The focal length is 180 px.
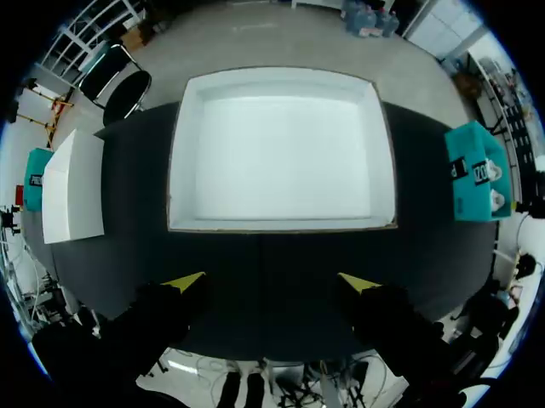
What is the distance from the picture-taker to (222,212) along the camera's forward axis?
0.349 metres

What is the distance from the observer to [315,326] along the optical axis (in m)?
0.350

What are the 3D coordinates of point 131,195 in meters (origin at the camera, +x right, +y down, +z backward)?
(-0.361, -0.034, -0.352)

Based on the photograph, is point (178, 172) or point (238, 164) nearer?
point (178, 172)

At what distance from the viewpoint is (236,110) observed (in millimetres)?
352

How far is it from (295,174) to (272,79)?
0.204m

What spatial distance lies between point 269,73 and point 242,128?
13.3 cm

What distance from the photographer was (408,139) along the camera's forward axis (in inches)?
13.80

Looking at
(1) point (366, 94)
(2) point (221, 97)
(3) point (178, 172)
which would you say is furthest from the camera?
(2) point (221, 97)

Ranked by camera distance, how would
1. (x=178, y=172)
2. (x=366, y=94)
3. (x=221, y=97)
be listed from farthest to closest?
(x=221, y=97)
(x=366, y=94)
(x=178, y=172)

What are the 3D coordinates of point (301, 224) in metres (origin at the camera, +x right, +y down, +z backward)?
(0.043, 0.025, -0.280)

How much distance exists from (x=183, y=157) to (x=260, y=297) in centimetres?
31.9

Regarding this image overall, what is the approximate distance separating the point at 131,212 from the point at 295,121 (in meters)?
0.452

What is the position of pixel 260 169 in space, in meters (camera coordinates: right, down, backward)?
(-0.027, -0.079, -0.350)

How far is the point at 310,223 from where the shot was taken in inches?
11.35

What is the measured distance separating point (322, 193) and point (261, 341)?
375 millimetres

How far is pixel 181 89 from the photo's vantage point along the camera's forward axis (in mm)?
621

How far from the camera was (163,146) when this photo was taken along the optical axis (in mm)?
352

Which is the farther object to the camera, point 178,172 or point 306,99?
point 306,99

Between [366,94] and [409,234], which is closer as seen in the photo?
[366,94]

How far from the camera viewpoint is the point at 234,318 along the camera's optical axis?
35.0cm

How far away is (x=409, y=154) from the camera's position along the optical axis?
35.0 centimetres
